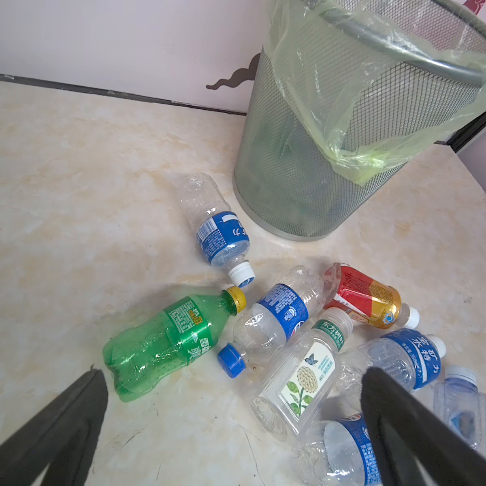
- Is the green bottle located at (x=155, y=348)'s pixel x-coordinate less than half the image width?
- Yes
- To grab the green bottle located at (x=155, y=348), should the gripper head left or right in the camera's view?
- Left
